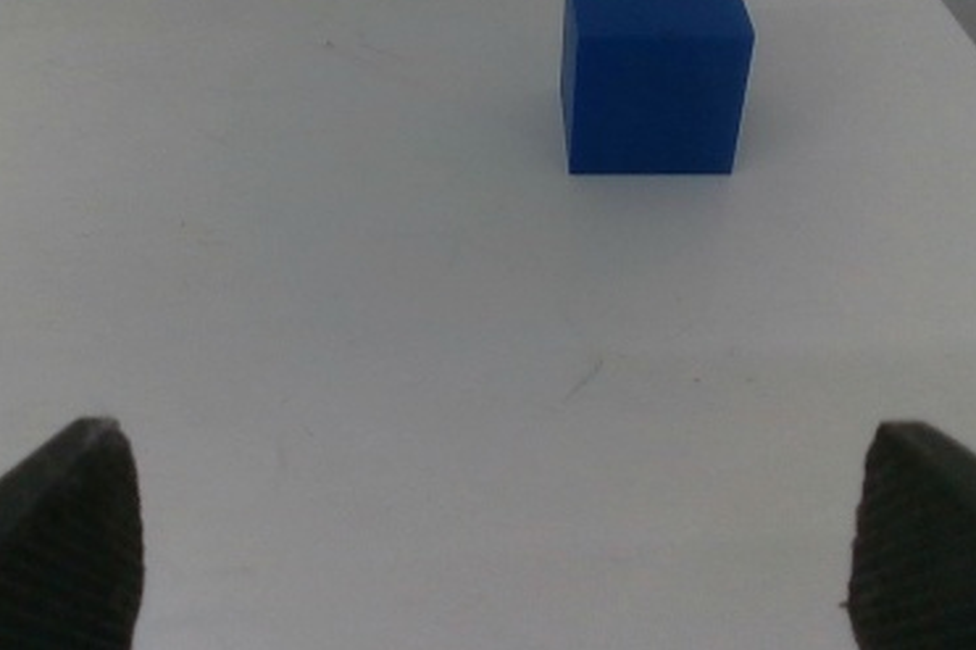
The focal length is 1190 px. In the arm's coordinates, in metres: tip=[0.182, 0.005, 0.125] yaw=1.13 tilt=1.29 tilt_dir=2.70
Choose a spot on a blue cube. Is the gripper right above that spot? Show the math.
Blue cube: pixel (656, 64)
Going straight down, the gripper lands: below the picture
Offset right in the picture ≈ 0.056 m
Offset up in the picture ≈ 0.222 m
Picture right, in the arm's axes = (cos(yaw), sin(yaw)) = (cos(1.13), sin(1.13)) = (0.427, 0.904)
Picture up, in the arm's axes = (-sin(yaw), cos(yaw)) = (-0.904, 0.427)
Move = offset right × picture right + offset up × picture up = 0.056 × (0.427, 0.904) + 0.222 × (-0.904, 0.427) = (-0.177, 0.145) m
Goal = tip + move = (0.182, 0.005) + (-0.177, 0.145) = (0.005, 0.150) m
Length of the move = √((-0.177)² + 0.145²) = 0.229 m
Lined up (within 0.02 m)? 0.229 ≥ 0.02, so no
